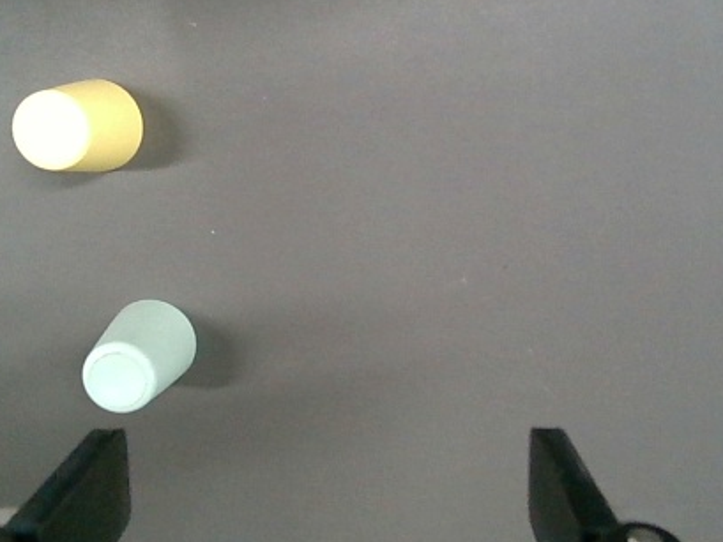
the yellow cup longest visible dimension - 0.100 meters.
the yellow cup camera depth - 0.479 meters.
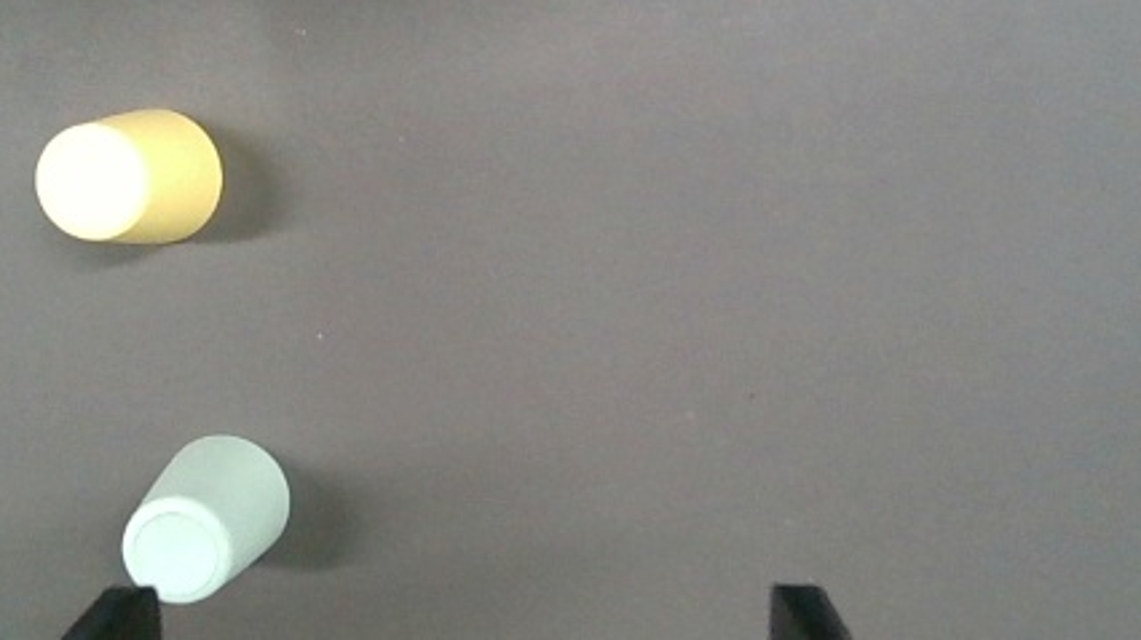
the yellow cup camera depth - 0.498 meters.
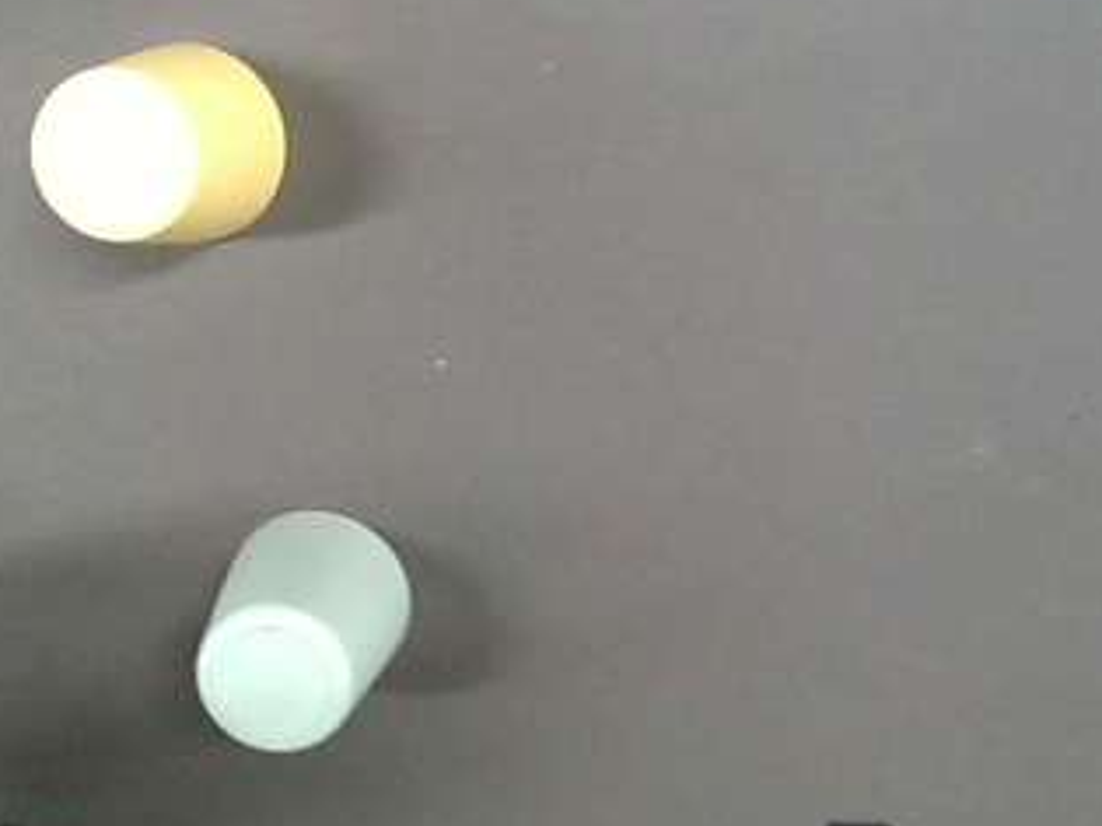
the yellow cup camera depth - 0.436 meters.
